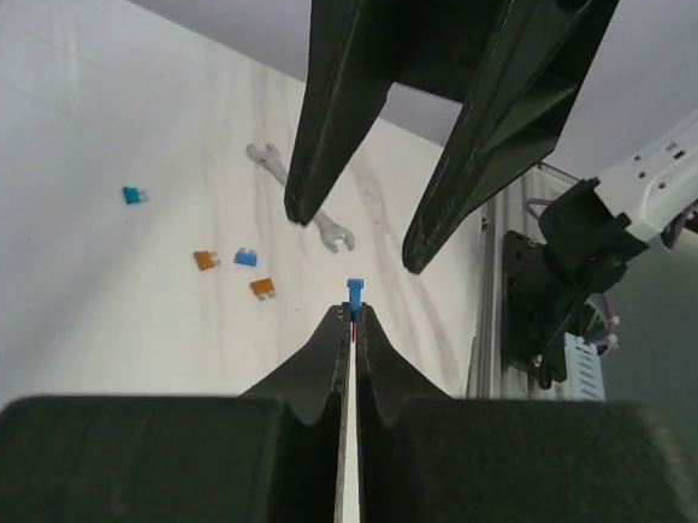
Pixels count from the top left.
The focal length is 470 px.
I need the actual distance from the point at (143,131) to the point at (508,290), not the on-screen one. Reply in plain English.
The actual distance between the point at (143,131) and the point at (508,290) is close to 17 in.
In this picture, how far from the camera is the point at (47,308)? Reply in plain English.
The camera is separated from the point at (47,308) by 14 in.
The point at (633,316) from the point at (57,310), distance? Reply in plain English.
A straight line from the point at (633,316) to the point at (57,310) would be 24 in long.
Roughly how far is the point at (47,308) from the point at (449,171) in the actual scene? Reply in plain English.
A straight line from the point at (47,308) to the point at (449,171) would be 13 in long.
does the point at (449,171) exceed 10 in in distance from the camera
No.
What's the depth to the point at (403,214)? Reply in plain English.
The camera is separated from the point at (403,214) by 22 in.
